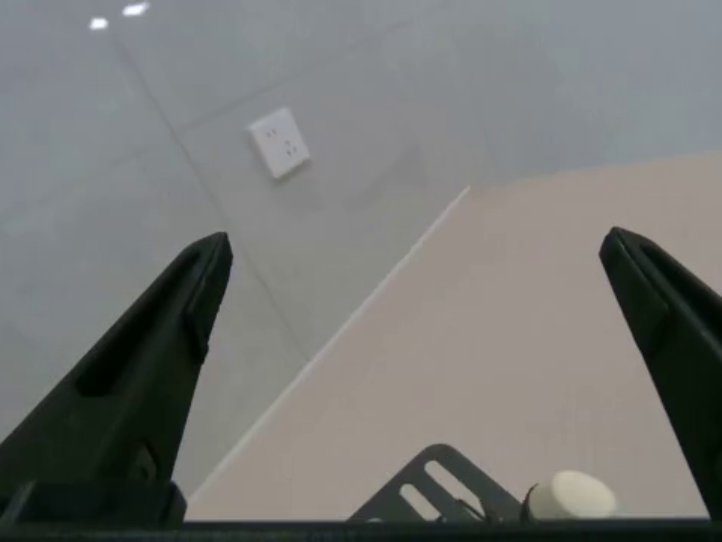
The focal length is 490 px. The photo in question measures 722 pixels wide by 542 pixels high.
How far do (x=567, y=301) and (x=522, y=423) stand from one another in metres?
0.237

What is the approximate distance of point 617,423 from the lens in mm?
469

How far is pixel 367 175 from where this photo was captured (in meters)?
0.929

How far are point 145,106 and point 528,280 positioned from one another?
60.0 cm

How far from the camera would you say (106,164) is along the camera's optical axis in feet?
1.893

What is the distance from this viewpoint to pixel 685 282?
98 mm

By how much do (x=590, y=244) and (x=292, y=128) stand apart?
0.519m

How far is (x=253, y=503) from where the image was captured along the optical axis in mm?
595

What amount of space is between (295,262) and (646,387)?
19.78 inches

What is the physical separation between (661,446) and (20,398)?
0.609 meters

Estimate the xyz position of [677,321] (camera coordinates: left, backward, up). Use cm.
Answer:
(-6.3, -9.3, -1.0)

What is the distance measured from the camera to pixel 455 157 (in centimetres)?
119.2

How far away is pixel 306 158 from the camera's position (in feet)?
2.664

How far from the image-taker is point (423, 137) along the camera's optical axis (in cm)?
108.7

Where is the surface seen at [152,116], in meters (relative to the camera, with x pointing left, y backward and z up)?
(0.259, -0.625, 0.192)

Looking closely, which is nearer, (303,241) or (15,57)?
(15,57)

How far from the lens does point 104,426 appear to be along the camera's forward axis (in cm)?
7.4

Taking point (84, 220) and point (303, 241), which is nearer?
point (84, 220)

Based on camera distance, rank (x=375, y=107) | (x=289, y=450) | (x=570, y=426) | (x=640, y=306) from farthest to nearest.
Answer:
(x=375, y=107)
(x=289, y=450)
(x=570, y=426)
(x=640, y=306)

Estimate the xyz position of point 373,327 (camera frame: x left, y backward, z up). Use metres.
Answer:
(-0.023, -0.847, -0.098)

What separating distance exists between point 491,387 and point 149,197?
0.477 m

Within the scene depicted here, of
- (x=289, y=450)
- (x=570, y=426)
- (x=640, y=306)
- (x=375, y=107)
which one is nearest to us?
(x=640, y=306)

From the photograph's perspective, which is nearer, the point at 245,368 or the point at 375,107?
the point at 245,368
